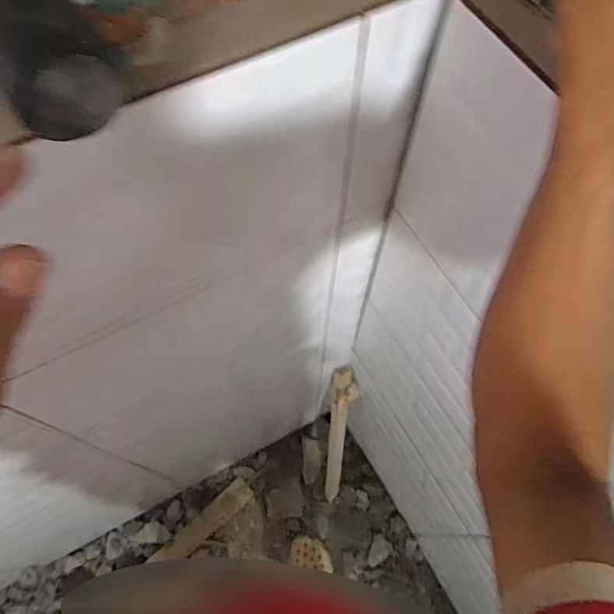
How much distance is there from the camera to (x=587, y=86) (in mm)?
234

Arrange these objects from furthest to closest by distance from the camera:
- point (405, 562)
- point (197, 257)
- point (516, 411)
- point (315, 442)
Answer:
point (315, 442) → point (405, 562) → point (197, 257) → point (516, 411)

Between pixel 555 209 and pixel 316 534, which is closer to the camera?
pixel 555 209

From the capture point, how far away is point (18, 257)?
0.188 metres

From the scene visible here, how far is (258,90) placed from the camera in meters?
0.351

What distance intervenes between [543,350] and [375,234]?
0.388m

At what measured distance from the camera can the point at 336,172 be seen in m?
0.487

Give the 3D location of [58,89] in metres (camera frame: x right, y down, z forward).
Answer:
(-0.126, -0.110, 0.258)

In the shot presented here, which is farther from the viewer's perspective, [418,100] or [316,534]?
[316,534]

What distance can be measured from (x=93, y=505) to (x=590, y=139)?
140.9 cm

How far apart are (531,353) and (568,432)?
47mm

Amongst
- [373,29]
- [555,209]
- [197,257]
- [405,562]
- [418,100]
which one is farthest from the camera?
[405,562]

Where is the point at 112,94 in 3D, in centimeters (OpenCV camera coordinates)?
(-10.8, -11.8, 28.2)

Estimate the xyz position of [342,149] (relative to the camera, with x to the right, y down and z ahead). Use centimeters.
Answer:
(3.2, -14.2, 46.0)

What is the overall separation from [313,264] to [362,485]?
1.012 metres

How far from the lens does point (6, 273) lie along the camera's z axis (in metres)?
0.187

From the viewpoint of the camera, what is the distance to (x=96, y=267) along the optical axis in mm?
435

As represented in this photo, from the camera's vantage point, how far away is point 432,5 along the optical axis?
1.196 ft

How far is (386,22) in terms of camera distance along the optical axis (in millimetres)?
358

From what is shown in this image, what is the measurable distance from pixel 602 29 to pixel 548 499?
23.6 cm

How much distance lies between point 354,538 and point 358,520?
49mm

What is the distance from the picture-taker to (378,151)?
0.495 meters
